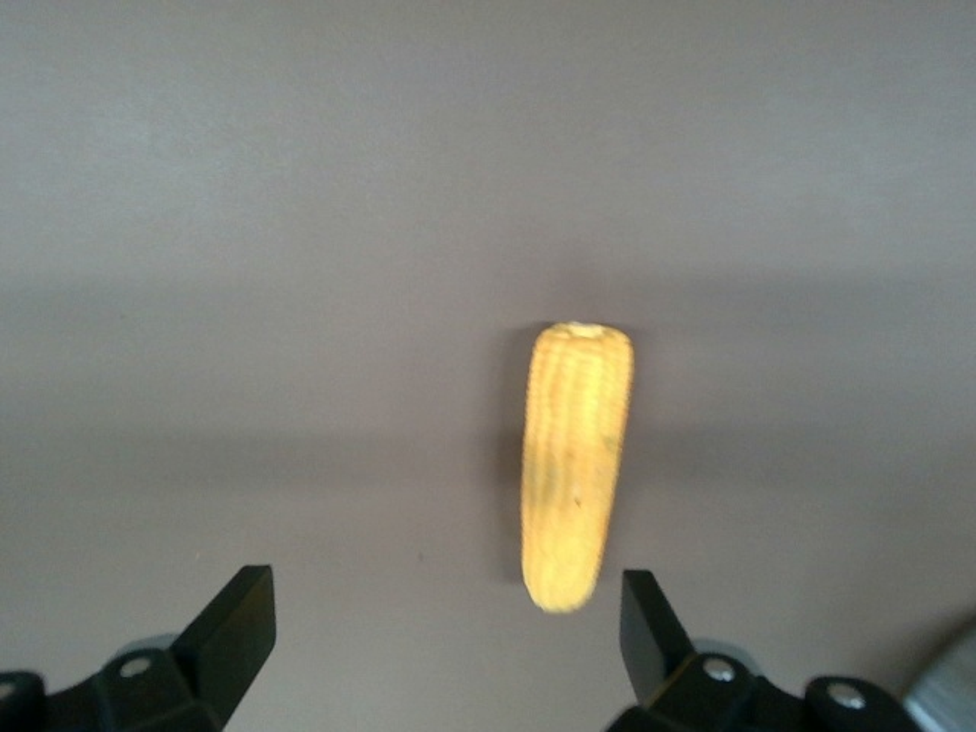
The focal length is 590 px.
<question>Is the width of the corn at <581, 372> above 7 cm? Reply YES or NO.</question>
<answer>NO</answer>
